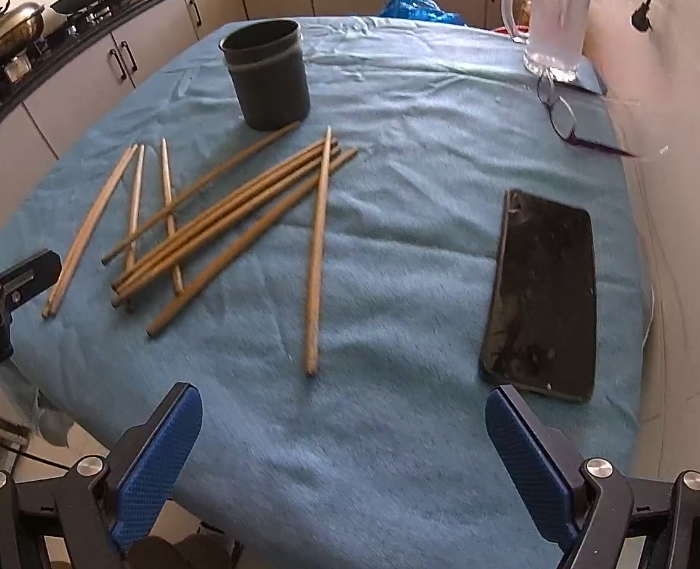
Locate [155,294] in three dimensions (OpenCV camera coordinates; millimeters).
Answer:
(-150, 8, 265)

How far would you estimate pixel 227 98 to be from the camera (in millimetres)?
426

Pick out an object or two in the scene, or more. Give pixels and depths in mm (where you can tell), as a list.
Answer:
- black phone (545, 297): 228 mm
- glass jug (557, 21)

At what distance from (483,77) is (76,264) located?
502 millimetres

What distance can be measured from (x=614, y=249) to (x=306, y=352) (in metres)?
0.251

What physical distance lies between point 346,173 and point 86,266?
0.257 m

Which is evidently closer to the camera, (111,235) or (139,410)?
(139,410)

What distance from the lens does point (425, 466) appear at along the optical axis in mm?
187

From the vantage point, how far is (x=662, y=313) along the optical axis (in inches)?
14.12

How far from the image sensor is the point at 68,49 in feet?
2.438

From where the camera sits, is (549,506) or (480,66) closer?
(549,506)

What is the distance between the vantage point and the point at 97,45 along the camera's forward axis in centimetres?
82.5

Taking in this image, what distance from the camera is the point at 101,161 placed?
15.37 inches

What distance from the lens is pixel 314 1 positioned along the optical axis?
130.2cm

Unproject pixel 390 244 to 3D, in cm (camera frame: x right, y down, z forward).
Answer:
(2.9, -2.9, 27.2)

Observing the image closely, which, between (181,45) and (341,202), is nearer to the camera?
(341,202)

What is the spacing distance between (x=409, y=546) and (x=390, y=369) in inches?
4.09

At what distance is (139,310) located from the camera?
258 millimetres
